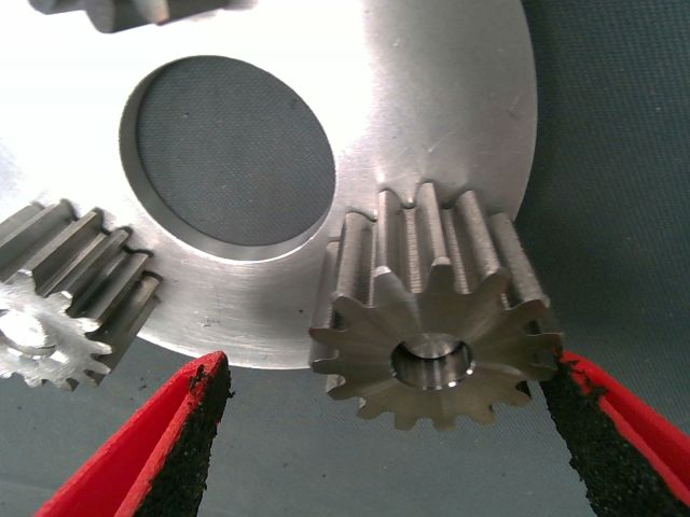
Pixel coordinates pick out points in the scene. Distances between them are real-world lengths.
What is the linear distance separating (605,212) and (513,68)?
1.81 inches

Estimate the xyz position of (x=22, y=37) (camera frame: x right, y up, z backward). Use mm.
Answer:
(-66, 43, -82)

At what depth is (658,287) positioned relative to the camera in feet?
0.374

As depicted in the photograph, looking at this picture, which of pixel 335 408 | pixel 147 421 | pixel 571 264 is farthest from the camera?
pixel 335 408

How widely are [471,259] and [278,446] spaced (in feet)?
0.451

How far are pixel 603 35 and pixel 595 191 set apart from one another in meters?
0.035

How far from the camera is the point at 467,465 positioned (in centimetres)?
17.2

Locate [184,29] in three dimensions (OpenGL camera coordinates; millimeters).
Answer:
(-33, 44, -80)

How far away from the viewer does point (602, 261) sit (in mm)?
110

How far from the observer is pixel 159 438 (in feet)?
0.235

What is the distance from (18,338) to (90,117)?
0.179ft

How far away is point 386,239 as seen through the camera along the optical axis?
0.080m

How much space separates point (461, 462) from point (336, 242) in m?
0.125

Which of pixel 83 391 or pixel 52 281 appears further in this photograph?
pixel 83 391

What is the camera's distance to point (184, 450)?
0.073 m

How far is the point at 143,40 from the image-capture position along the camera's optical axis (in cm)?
8.2

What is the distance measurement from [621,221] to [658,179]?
12 millimetres

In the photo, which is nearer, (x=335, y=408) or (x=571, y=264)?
(x=571, y=264)

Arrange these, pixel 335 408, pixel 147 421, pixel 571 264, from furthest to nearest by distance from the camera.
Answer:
pixel 335 408, pixel 571 264, pixel 147 421

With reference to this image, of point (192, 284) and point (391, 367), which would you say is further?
point (192, 284)

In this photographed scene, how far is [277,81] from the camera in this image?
8.9 cm

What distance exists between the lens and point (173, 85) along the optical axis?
0.092 metres

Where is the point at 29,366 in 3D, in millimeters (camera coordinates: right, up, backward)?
(-79, -28, -100)
